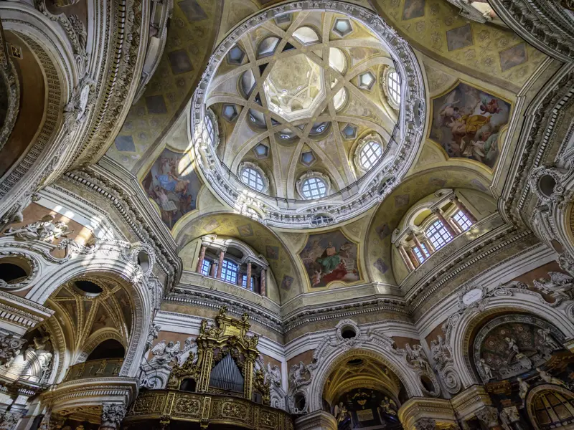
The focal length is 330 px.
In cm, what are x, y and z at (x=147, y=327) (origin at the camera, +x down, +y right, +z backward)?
(373, -461, -1088)

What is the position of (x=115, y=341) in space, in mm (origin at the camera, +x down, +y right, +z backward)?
(4895, -6643, -12727)

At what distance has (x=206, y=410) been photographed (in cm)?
1034

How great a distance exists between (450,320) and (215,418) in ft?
30.6

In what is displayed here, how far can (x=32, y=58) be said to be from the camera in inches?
277

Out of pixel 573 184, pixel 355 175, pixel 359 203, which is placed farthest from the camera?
pixel 355 175

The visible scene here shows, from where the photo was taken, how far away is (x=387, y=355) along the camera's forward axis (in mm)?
13516

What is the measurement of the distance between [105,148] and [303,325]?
10.9 meters

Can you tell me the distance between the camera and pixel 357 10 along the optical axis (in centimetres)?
1432

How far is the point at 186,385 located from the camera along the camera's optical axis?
11.4m

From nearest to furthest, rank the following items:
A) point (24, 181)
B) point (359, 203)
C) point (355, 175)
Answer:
point (24, 181) → point (359, 203) → point (355, 175)

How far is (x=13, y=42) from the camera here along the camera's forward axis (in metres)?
6.79

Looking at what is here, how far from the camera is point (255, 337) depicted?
1386 cm

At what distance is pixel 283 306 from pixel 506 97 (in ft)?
43.0

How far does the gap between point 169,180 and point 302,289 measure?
27.5 feet

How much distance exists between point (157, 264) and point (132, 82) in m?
6.30

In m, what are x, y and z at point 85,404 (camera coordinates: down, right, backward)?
(5.29, -5.61, -9.18)

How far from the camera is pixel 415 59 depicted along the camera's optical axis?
45.9 ft

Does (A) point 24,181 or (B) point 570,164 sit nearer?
(A) point 24,181

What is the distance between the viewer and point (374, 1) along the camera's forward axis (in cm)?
1343

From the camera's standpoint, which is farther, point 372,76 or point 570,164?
point 372,76

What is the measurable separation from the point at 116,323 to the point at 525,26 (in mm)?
15916

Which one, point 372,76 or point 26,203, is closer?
point 26,203
